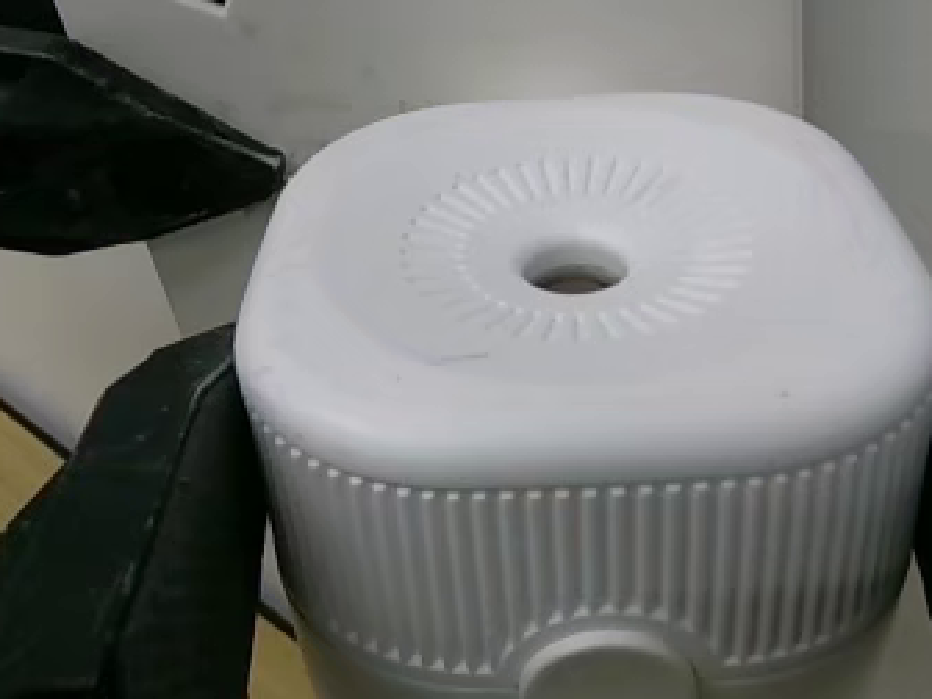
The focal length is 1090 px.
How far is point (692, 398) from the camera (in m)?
0.071
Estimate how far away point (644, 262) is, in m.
0.089
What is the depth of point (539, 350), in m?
0.076
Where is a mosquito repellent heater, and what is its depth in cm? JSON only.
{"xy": [592, 400], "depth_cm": 7.1}
